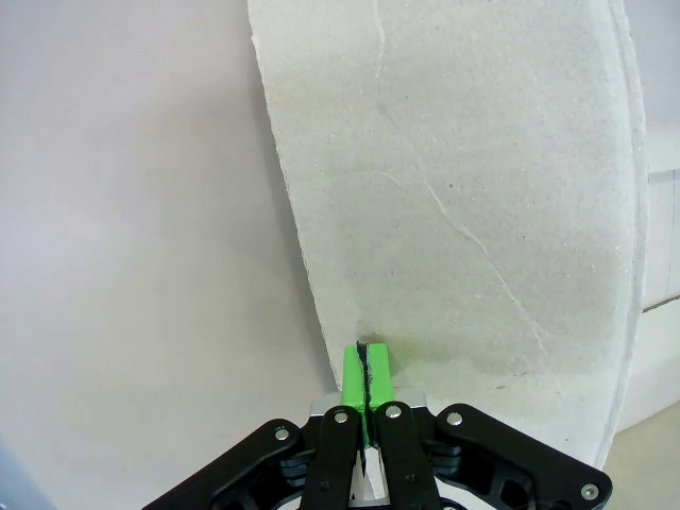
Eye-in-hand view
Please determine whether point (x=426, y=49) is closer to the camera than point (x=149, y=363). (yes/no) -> yes
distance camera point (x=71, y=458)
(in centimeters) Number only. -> 25.0
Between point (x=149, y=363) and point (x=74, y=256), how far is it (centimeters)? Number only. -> 8.0
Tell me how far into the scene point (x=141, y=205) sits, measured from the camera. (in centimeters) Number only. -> 18.1
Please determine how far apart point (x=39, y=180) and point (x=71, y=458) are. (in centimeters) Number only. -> 24.4
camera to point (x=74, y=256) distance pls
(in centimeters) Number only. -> 18.9
